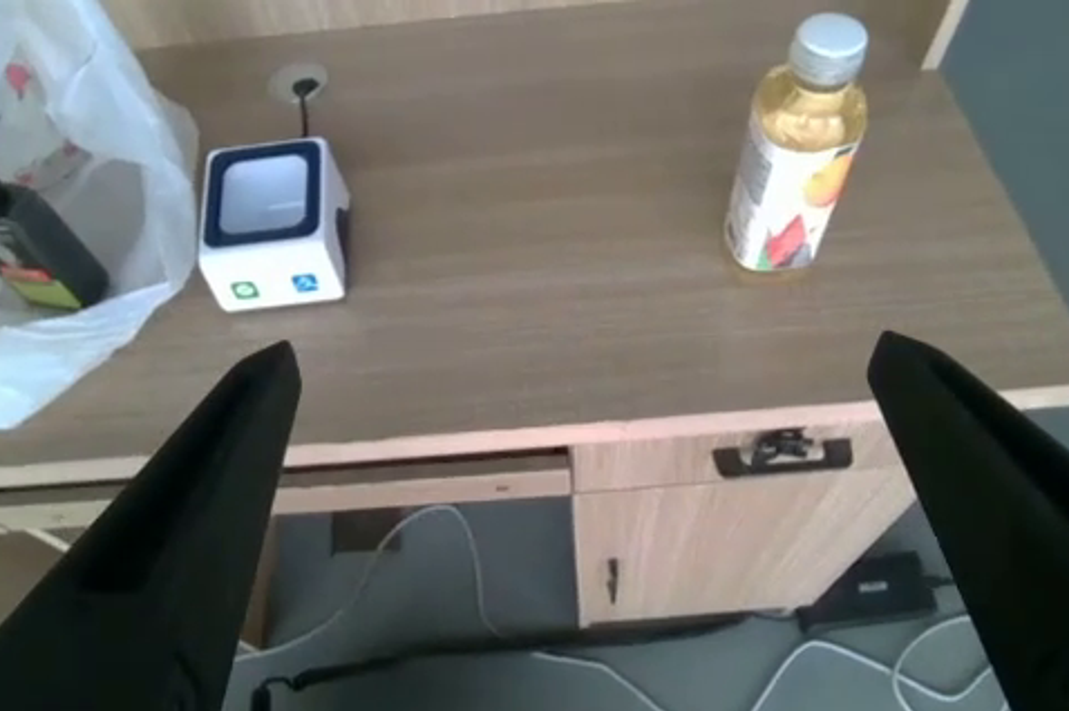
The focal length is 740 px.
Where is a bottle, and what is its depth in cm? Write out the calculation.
Pixel: (810, 108)
Endpoints: (748, 132), (852, 156)
Size in the image = √((852 - 748)² + (156 - 132)²) = 107 px
Real size ≈ 6.3 cm
Distance from the camera = focal length · real size / size in the image = 740 · 6.3 / 107 = 43.6 cm
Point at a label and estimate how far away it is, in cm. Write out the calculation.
Pixel: (786, 179)
Endpoints: (734, 186), (830, 214)
Size in the image = √((830 - 734)² + (214 - 186)²) = 100 px
Real size ≈ 6.5 cm
Distance from the camera = focal length · real size / size in the image = 740 · 6.5 / 100 = 48.1 cm
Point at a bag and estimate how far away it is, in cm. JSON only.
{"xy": [16, 86], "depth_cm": 56.7}
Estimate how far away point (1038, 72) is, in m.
1.696
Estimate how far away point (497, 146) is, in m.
0.633
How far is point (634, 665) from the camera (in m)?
1.087
